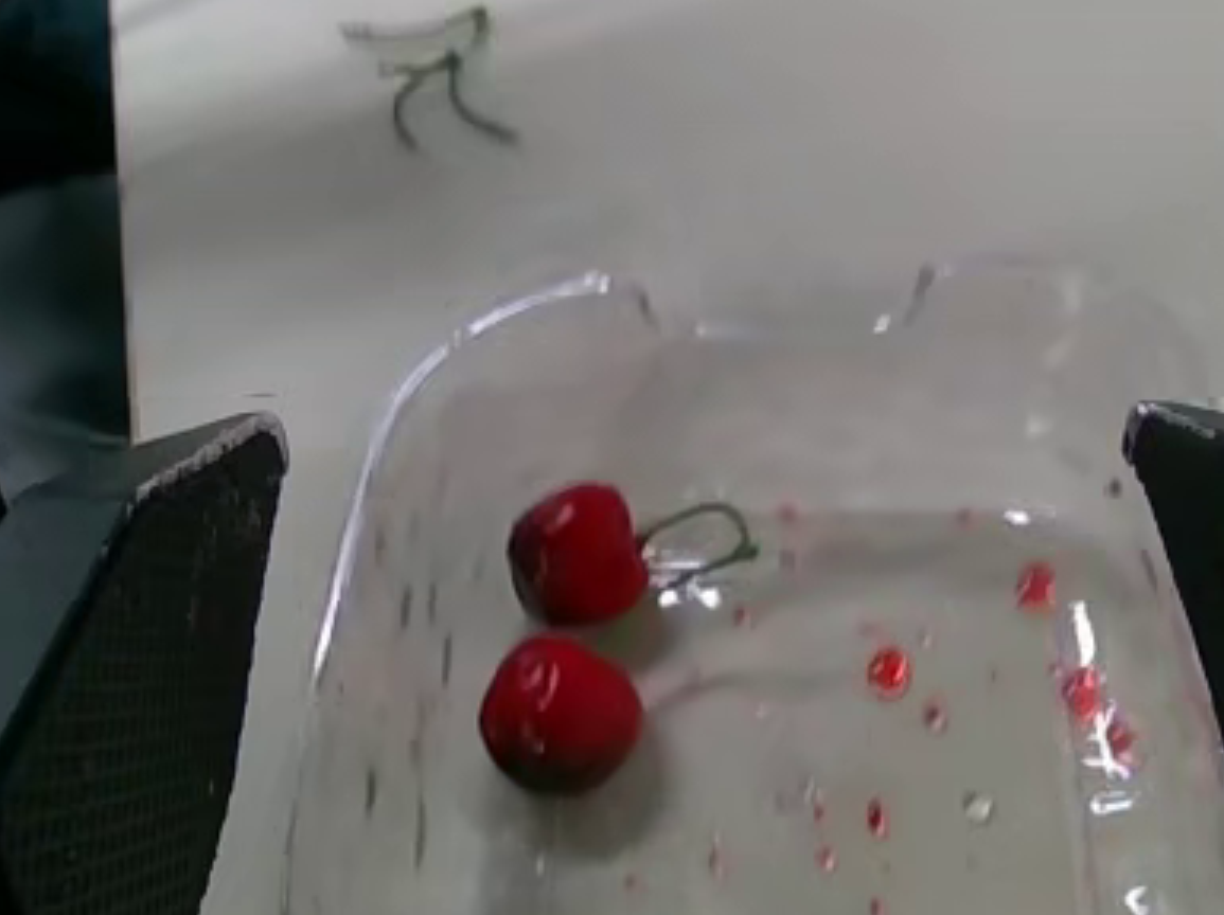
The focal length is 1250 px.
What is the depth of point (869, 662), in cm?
26.7
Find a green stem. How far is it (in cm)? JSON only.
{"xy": [713, 506], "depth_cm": 28.9}
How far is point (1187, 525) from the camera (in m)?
0.094
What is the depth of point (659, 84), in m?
0.382
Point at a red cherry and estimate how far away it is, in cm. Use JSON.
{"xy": [557, 719], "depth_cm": 24.6}
